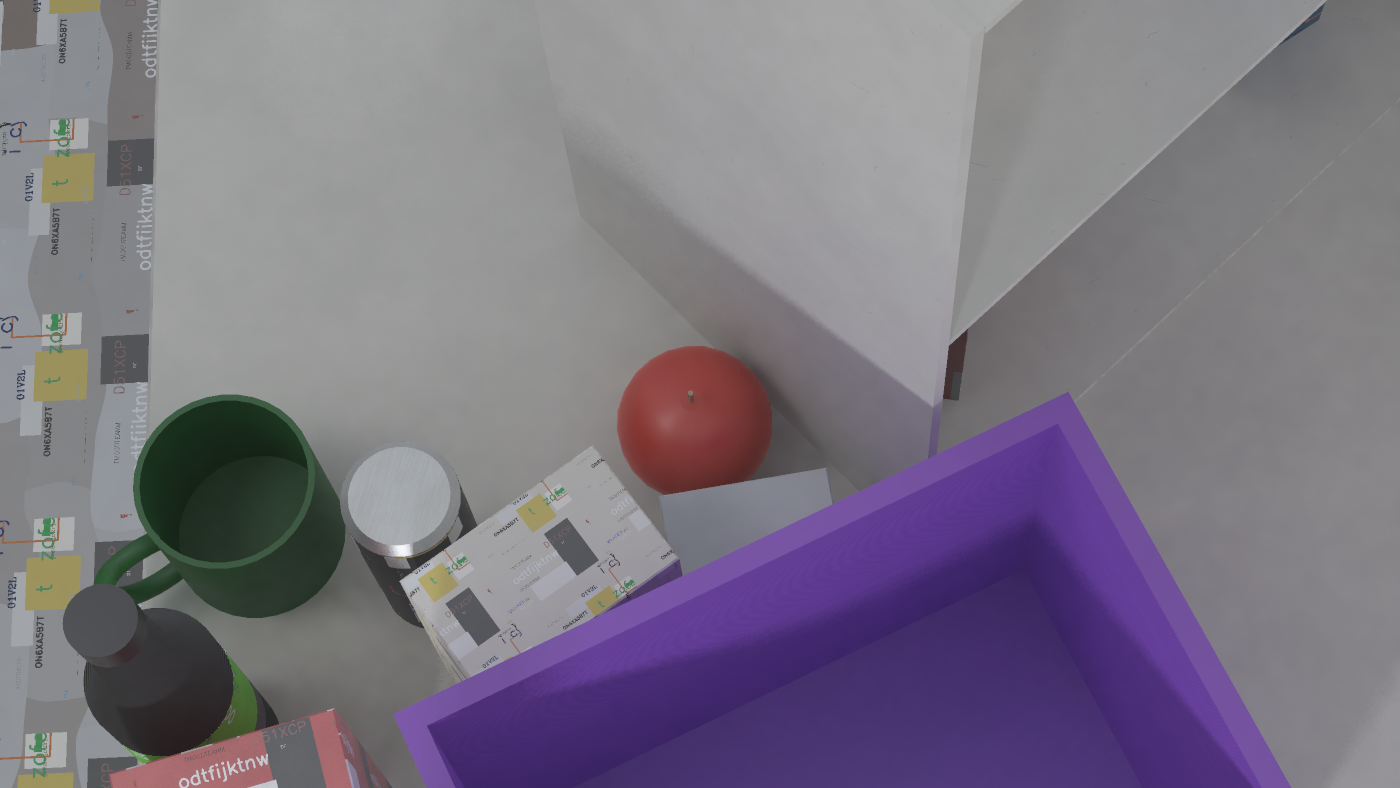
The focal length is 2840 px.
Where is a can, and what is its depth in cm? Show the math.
Position in the image: (403, 514)
Endpoints: (364, 557), (466, 500)
Span in the image = sqrt((466 - 364)^2 + (557 - 500)^2) = 117 px
Real span ≈ 5.1 cm
Distance = focal length * real span / span in the image = 2840 * 5.1 / 117 = 123.8 cm
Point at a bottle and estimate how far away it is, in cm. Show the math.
Position in the image: (158, 676)
Endpoints: (99, 723), (209, 632)
Span in the image = sqrt((209 - 99)^2 + (723 - 632)^2) = 143 px
Real span ≈ 5.9 cm
Distance = focal length * real span / span in the image = 2840 * 5.9 / 143 = 117.2 cm
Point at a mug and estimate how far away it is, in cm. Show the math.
Position in the image: (233, 510)
Endpoints: (134, 478), (341, 552)
Span in the image = sqrt((341 - 134)^2 + (552 - 478)^2) = 220 px
Real span ≈ 10.8 cm
Distance = focal length * real span / span in the image = 2840 * 10.8 / 220 = 139.4 cm
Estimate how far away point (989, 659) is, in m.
1.34
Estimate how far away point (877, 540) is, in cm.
118.0
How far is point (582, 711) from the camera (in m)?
1.21
